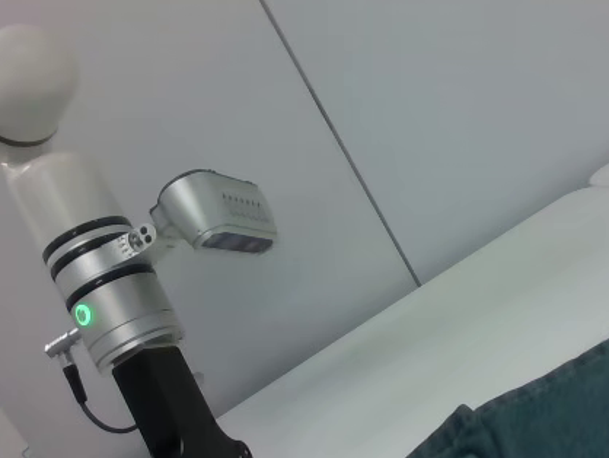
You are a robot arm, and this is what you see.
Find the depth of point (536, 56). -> 89.0 centimetres.
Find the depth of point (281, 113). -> 84.8 centimetres.
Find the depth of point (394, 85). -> 86.6 centimetres.
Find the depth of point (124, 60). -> 81.0 centimetres.
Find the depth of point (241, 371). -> 87.3 centimetres.
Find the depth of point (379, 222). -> 88.4 centimetres.
